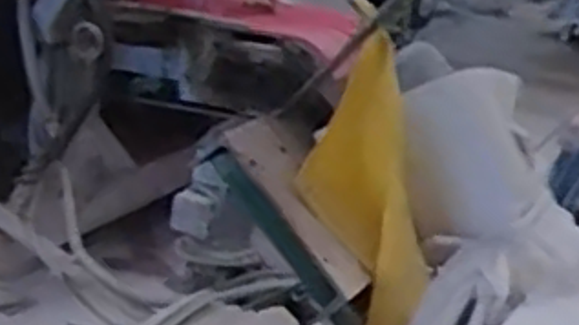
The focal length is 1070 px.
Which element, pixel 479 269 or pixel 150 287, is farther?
pixel 150 287

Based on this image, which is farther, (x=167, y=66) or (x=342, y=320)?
(x=167, y=66)

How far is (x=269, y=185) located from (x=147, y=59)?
1391 millimetres

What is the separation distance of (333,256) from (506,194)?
26.3 centimetres

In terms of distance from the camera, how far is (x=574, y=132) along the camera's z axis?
8.808 feet

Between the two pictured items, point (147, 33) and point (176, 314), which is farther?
point (147, 33)

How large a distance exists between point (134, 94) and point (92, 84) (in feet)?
0.709

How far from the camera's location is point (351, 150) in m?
1.535

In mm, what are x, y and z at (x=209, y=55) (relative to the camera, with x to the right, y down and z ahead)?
(-210, -280, 2816)

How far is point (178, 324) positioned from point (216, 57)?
1.534m

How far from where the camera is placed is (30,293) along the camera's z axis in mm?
2863

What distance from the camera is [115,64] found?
2787 mm

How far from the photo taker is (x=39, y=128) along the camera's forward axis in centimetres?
269.3

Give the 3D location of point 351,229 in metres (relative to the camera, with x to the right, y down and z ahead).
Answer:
(0.089, 0.095, 1.517)

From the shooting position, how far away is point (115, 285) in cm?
267.0

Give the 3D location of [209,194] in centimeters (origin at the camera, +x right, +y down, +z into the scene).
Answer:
(-17.6, 7.0, 235.3)

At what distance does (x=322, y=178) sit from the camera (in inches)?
60.64

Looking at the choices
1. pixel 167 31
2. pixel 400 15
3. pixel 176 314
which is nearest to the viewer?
pixel 176 314

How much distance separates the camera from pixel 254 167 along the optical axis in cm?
146.8

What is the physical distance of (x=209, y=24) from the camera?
8.943 ft

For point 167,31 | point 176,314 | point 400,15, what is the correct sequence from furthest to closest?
point 167,31
point 400,15
point 176,314

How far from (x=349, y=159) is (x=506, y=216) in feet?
0.778

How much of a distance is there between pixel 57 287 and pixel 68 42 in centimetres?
63.2
